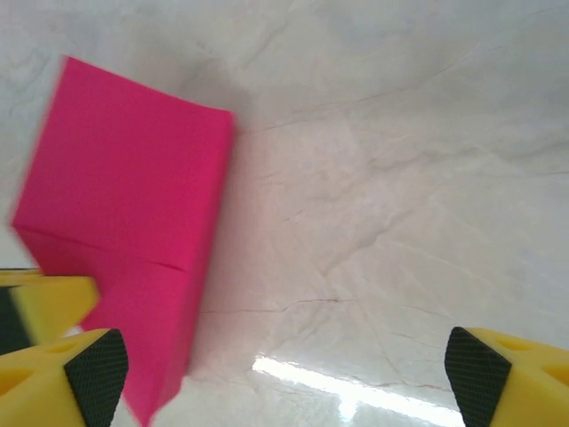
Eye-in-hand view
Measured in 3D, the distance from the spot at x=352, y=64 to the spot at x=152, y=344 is 205 millimeters.
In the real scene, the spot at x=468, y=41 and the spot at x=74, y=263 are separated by 239 millimeters, point to point.
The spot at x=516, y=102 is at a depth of 166 millimeters.
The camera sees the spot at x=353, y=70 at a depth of 202 millimeters.
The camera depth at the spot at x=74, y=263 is 191 millimeters.
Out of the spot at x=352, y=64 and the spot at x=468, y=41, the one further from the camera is the spot at x=352, y=64.
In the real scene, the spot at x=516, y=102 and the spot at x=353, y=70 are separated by 85 millimeters, point to point.
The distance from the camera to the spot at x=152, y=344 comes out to 211 millimeters.
